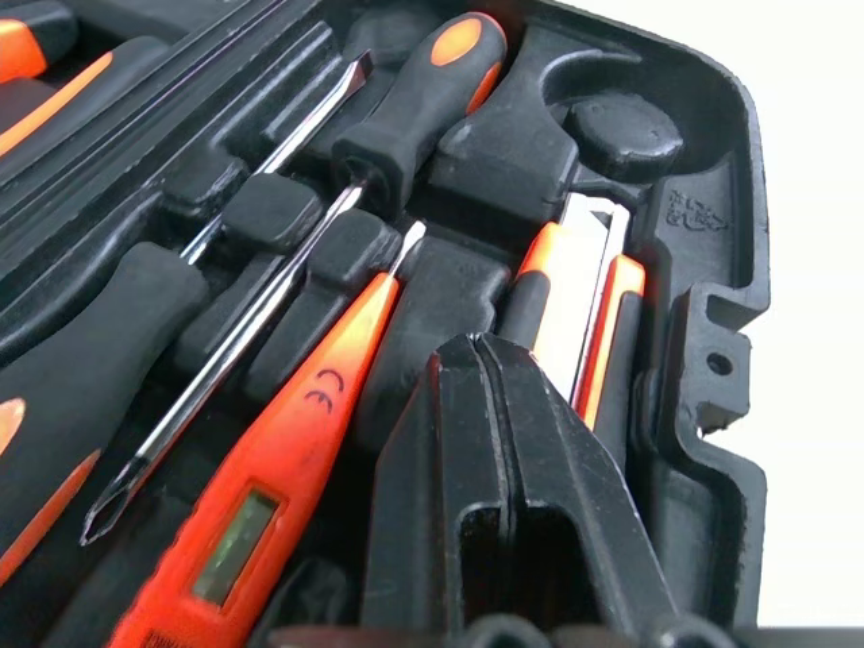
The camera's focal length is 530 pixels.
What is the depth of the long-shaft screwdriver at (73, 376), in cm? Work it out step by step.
Actual size ≈ 1.9 cm
Edge pixels: (33, 350), (125, 411)
Apparent size = √((125 - 33)² + (411 - 350)²) = 110 px
Distance from the camera = focal length × actual size / apparent size = 530 × 1.9 / 110 = 9.2 cm
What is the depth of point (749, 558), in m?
0.085
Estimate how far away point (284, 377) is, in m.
0.103
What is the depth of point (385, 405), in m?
0.100
